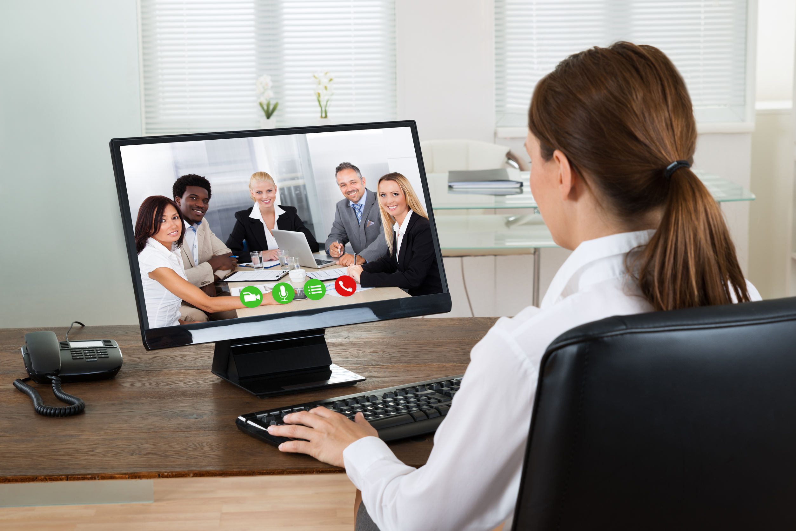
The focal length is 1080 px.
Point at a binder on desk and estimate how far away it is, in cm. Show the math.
Position in the image: (481, 180)
Edge pixels: (448, 179), (521, 182)
Span in pixels = √((521 - 448)² + (182 - 179)²) = 73 px
Physical span ≈ 22.9 cm
Depth = focal length · physical span / span in pixels = 1080 · 22.9 / 73 = 338.8 cm
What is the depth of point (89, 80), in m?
3.319
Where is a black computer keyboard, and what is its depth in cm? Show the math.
Position in the image: (375, 409)
Edge pixels: (236, 425), (450, 401)
Span in pixels = √((450 - 236)² + (425 - 401)²) = 215 px
Physical span ≈ 33.4 cm
Depth = focal length · physical span / span in pixels = 1080 · 33.4 / 215 = 167.8 cm
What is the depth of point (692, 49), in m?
4.638
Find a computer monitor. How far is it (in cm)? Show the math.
Position in the image: (234, 213)
Edge pixels: (124, 235), (439, 251)
Span in pixels = √((439 - 124)² + (251 - 235)²) = 315 px
Physical span ≈ 54.5 cm
Depth = focal length · physical span / span in pixels = 1080 · 54.5 / 315 = 186.9 cm
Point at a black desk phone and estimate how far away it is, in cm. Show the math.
Position in the image: (65, 367)
Edge pixels: (14, 381), (121, 353)
Span in pixels = √((121 - 14)² + (381 - 353)²) = 111 px
Physical span ≈ 18.9 cm
Depth = focal length · physical span / span in pixels = 1080 · 18.9 / 111 = 183.9 cm
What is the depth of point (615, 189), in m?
1.447
